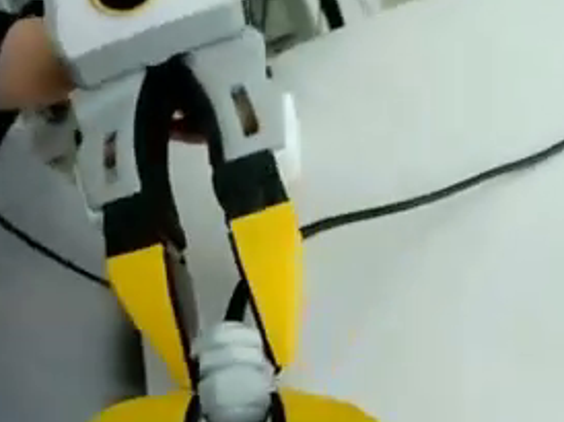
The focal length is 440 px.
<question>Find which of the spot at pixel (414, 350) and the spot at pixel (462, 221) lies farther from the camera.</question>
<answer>spot at pixel (462, 221)</answer>
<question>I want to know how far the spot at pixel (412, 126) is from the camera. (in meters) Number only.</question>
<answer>0.372</answer>
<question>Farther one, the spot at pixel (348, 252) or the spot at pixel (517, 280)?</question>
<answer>spot at pixel (348, 252)</answer>
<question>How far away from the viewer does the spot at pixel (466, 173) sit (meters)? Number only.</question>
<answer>0.302</answer>
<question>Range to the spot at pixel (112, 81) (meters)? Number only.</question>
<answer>0.175</answer>
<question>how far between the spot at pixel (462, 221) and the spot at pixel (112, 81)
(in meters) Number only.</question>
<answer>0.224</answer>
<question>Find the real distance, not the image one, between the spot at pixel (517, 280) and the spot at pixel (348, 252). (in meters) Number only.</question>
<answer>0.112</answer>
